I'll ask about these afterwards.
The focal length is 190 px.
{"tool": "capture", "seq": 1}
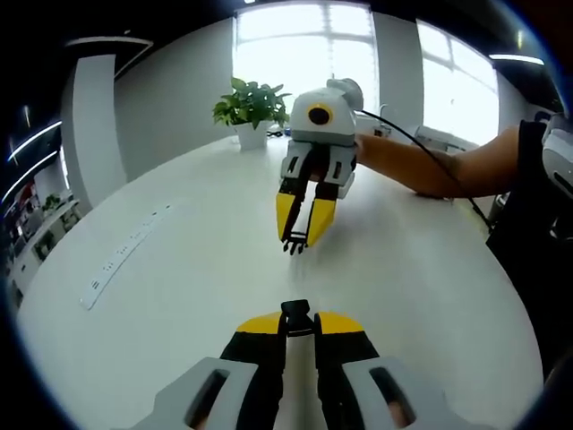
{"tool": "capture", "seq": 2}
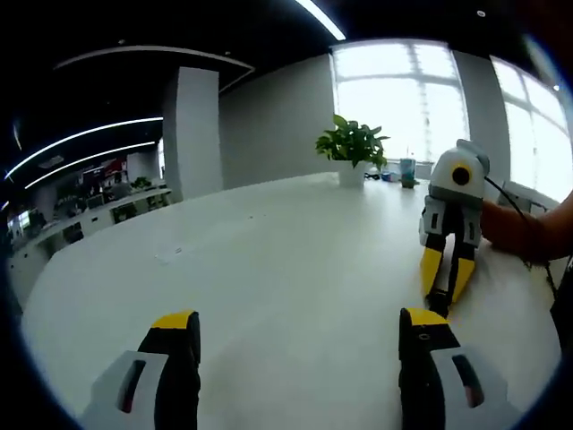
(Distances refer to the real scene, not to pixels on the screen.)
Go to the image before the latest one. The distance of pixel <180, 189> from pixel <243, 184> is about 19.2 centimeters.
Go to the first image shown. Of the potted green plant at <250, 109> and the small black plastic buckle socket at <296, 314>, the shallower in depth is the small black plastic buckle socket.
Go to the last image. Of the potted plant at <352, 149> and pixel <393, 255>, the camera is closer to pixel <393, 255>.
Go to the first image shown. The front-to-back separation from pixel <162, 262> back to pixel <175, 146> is 197.6 centimeters.
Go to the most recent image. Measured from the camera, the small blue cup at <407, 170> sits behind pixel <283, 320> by 71.4 centimeters.
